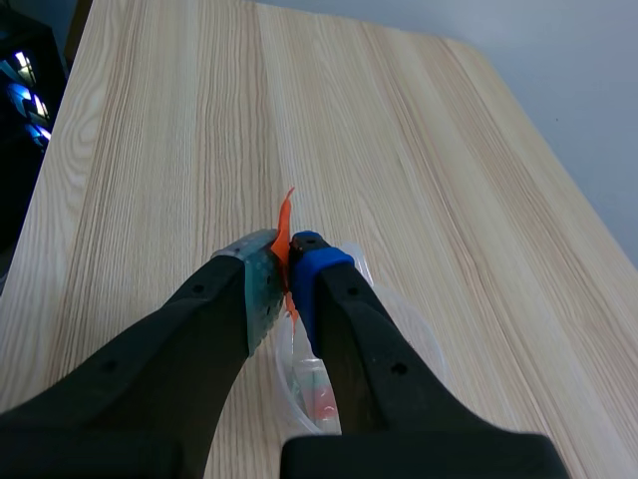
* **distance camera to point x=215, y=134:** 0.394 meters
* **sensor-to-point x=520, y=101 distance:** 0.712 meters
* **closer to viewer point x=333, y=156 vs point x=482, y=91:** point x=333, y=156
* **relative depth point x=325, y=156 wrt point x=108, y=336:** 0.163 meters
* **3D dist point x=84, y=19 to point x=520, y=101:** 0.905 meters
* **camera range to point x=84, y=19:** 0.819 meters
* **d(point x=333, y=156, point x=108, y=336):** 0.273 meters
